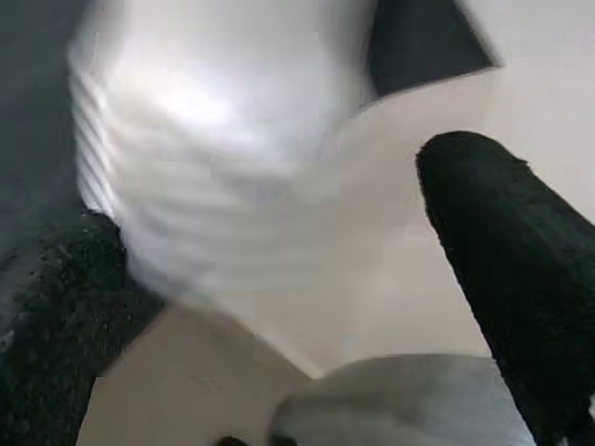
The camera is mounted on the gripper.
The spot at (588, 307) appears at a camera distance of 0.064 m.
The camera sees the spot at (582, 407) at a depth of 0.067 m.
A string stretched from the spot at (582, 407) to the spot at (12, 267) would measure 0.073 m.
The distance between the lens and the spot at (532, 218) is 0.075 m.
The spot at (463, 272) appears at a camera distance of 0.090 m.
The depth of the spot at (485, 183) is 0.085 m.
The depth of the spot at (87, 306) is 0.081 m.
